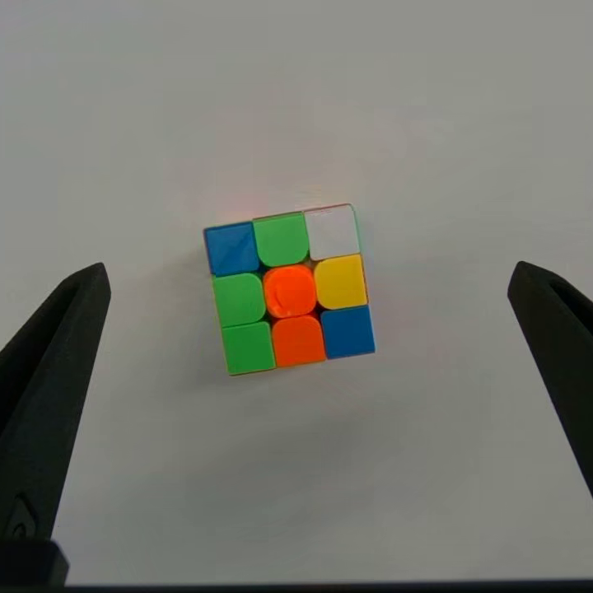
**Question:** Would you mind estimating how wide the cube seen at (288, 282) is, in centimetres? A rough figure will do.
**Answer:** In reality, the cube seen at (288, 282) is 6cm wide.

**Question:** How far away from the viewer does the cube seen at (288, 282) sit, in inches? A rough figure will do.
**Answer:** From the lens, the cube seen at (288, 282) is about 8in away.

